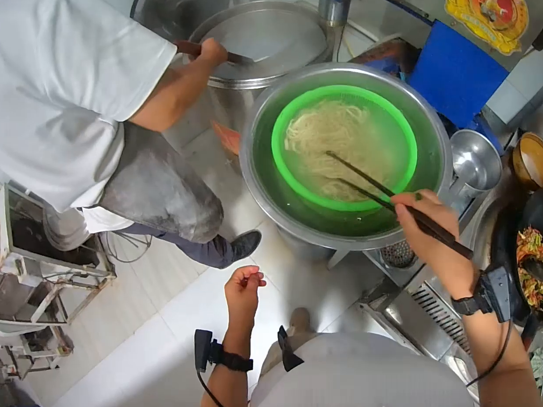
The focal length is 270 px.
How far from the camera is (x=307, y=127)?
573 mm

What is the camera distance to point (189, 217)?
70.3cm

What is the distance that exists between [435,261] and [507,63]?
0.453 m

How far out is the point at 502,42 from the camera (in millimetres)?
298

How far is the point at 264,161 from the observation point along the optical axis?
555 mm

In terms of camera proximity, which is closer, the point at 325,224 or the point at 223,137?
the point at 325,224

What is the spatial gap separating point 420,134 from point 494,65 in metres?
0.243

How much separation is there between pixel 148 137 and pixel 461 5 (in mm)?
673

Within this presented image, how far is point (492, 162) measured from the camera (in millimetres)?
500

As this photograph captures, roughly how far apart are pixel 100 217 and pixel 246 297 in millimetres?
341

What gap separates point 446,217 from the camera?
0.263 metres

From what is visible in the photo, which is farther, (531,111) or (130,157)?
(531,111)

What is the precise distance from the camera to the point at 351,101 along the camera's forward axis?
58.3cm

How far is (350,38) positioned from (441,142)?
0.865 m

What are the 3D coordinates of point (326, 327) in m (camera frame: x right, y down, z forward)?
(0.244, 0.599, 1.183)

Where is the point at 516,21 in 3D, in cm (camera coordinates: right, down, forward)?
(42.0, -33.3, 24.1)

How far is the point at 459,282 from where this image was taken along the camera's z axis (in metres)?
0.252

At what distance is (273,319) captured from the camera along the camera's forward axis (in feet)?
3.880

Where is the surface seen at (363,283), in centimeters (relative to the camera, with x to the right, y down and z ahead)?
(42.8, 38.5, 119.3)

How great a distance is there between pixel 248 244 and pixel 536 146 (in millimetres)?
1314
